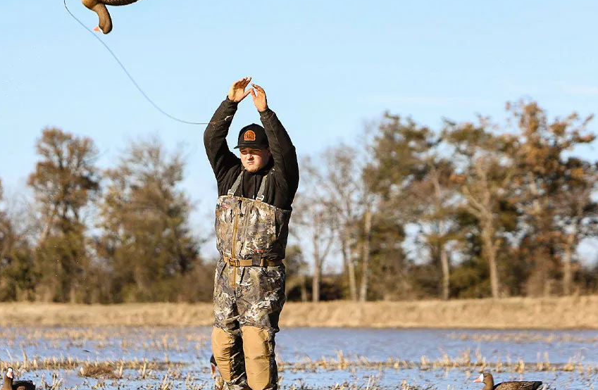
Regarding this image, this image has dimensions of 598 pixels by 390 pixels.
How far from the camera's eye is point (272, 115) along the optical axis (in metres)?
17.8

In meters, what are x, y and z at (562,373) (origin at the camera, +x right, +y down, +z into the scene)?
(3.84, 2.60, 29.90)

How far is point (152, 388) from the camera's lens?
22.8 m

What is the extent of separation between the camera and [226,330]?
18.7 meters

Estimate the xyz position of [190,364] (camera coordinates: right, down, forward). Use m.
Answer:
(-1.70, 2.65, 32.02)

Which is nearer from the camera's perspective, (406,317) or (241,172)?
(241,172)

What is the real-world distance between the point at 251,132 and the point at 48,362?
491 inches

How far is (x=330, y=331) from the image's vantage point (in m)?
67.1

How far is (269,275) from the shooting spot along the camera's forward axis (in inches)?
717

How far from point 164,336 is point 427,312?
2942 cm

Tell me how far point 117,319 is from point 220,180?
57.3 meters

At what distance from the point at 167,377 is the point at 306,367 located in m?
6.16

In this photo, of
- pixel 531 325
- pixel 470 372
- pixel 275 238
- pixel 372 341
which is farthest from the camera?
pixel 531 325

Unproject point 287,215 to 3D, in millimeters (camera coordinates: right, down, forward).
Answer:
(-108, 181, 18440)

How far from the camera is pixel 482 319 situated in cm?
7785

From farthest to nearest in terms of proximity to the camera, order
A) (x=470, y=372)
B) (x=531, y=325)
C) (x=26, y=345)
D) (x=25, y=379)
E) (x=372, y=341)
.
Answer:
1. (x=531, y=325)
2. (x=372, y=341)
3. (x=26, y=345)
4. (x=470, y=372)
5. (x=25, y=379)

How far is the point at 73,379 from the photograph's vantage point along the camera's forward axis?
1001 inches

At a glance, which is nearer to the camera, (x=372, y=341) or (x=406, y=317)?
(x=372, y=341)

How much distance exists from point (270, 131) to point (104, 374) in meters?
8.68

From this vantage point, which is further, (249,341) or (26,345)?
(26,345)

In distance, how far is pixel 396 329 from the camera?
72347 mm

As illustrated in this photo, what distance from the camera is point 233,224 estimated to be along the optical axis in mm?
18322

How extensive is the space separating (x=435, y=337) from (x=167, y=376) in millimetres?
33754
